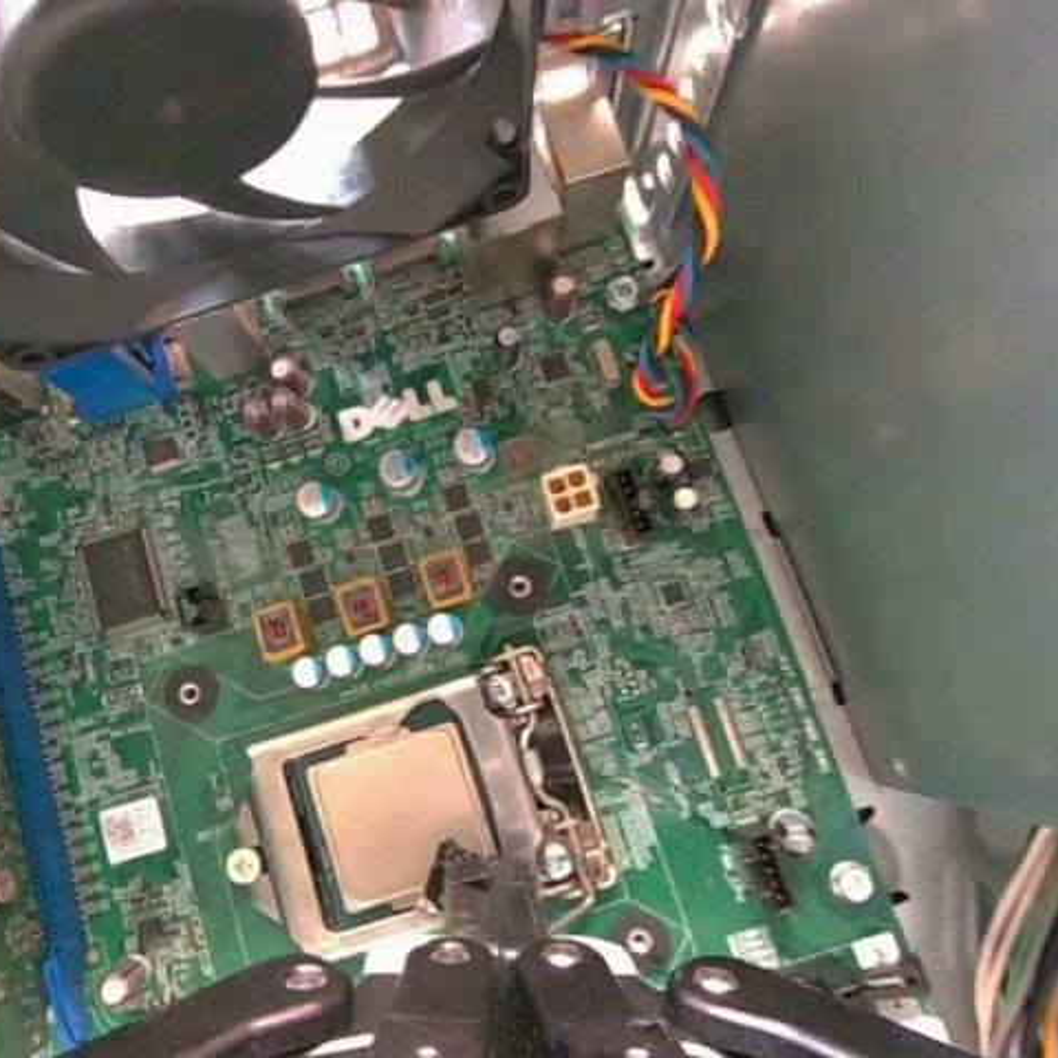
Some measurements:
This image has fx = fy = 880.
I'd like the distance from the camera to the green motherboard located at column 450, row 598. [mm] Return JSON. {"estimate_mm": 185}
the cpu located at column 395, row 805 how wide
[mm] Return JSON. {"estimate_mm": 32}
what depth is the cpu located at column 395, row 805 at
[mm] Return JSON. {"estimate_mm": 178}
